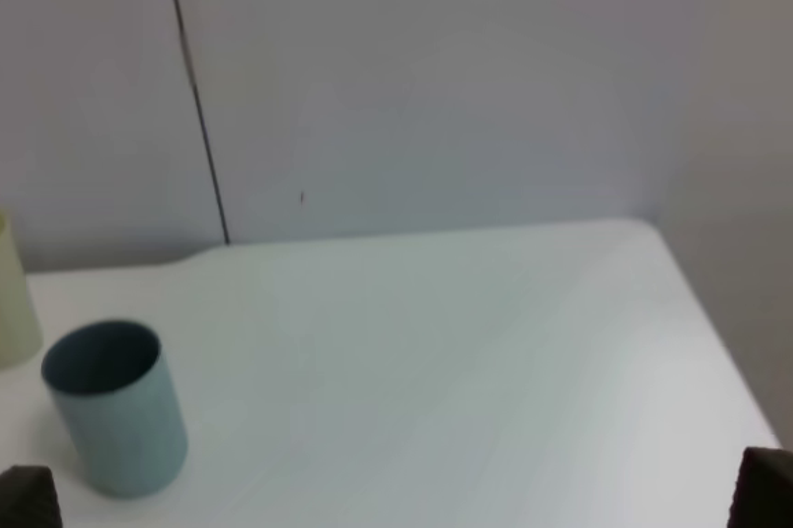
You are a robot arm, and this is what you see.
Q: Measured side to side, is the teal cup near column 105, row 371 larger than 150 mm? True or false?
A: false
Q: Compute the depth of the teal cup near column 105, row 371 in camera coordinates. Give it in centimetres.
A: Roughly 53.5 cm from the viewpoint.
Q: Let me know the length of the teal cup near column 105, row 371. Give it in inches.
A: Estimated 4.5 in.
